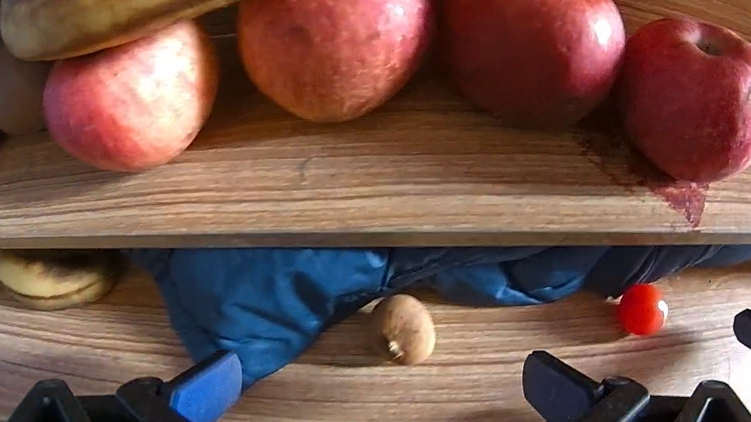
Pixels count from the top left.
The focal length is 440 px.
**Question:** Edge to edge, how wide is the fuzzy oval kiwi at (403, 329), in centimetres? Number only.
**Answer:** 2.4

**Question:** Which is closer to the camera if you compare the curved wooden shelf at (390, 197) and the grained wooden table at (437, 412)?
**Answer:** curved wooden shelf

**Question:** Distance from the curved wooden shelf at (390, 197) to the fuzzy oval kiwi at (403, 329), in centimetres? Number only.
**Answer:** 5.5

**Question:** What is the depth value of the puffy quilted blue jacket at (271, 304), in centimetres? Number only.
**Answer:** 16.3

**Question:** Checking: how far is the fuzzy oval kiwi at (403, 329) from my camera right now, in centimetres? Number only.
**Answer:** 17.0

